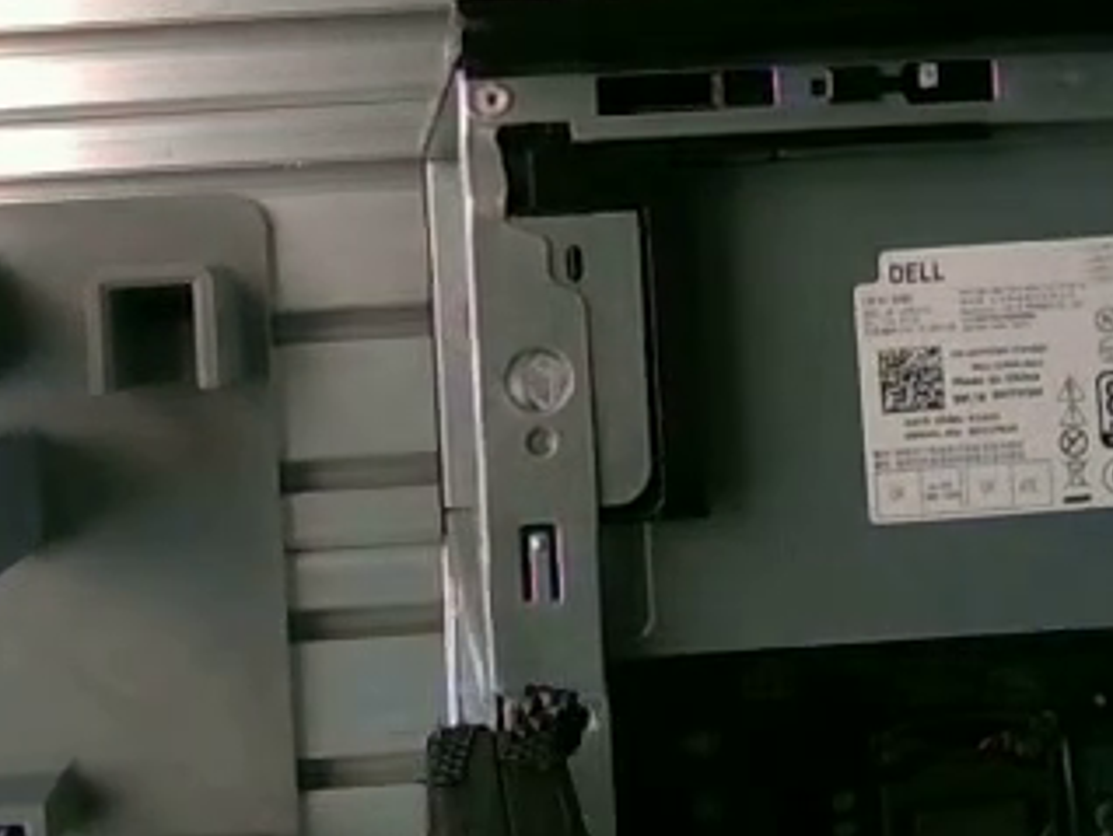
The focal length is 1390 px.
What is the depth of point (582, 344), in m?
0.202
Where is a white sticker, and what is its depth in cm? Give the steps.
Position in the image: (1055, 376)
Edge pixels: (1090, 241), (1109, 506)
Apparent span = √((1109 − 1090)² + (506 − 241)²) = 266 px
Real span ≈ 4.2 cm
Distance = focal length × real span ÷ apparent span = 1390 × 4.2 ÷ 266 = 21.9 cm
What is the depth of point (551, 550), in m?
0.201
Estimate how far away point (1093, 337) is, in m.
0.216
